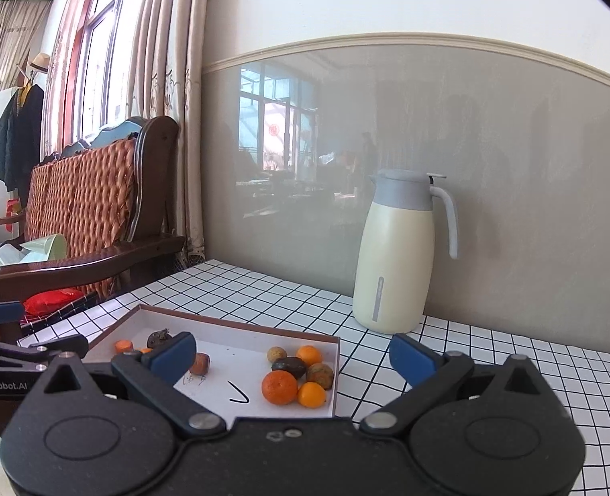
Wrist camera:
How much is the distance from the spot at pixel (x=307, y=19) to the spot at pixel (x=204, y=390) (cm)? 78.8cm
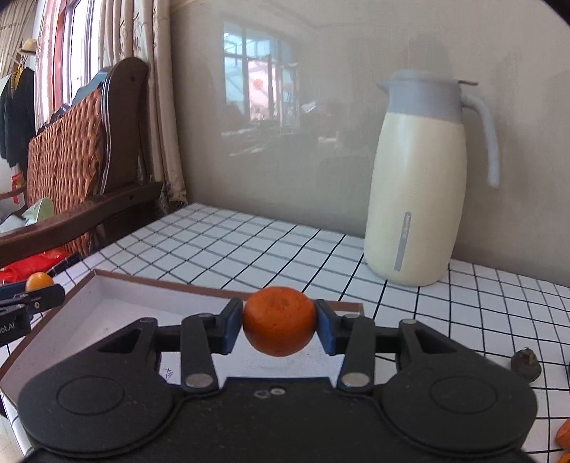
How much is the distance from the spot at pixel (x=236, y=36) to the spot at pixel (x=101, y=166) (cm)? 43.2cm
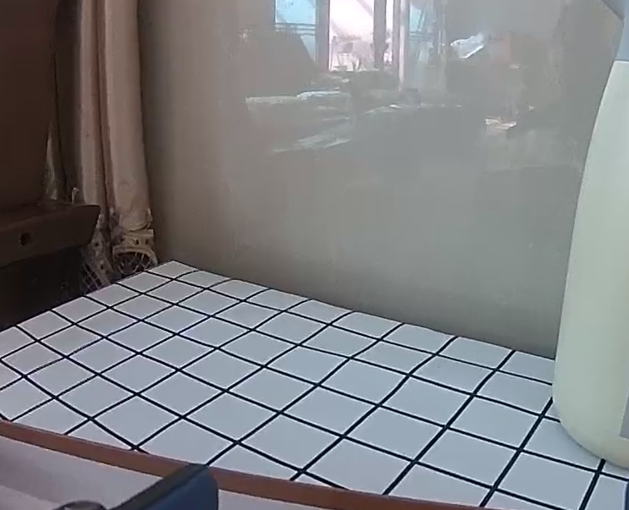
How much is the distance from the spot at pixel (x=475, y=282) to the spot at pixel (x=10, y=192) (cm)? 48.3cm
